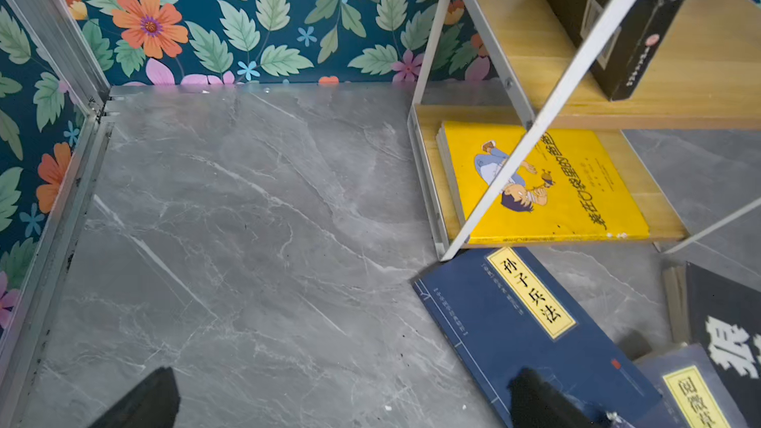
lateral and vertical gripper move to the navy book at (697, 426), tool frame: right 31.7 cm; down 23.0 cm
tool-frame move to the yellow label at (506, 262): right 17.3 cm; down 14.7 cm; forward 23.9 cm
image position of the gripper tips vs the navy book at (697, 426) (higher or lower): higher
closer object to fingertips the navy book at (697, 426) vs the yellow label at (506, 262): the yellow label
